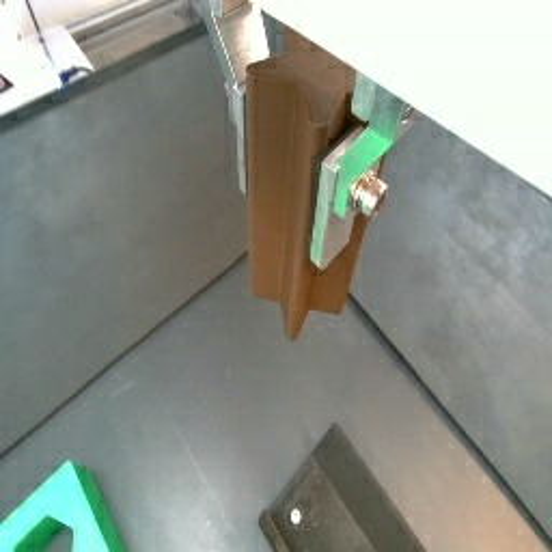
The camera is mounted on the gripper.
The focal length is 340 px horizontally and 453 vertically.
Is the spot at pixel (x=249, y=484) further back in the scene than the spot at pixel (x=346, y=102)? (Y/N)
Y

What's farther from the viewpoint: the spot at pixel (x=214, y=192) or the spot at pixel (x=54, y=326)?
the spot at pixel (x=214, y=192)

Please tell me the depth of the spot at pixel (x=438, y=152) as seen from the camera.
0.393 m

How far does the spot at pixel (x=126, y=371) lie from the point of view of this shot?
0.401 m

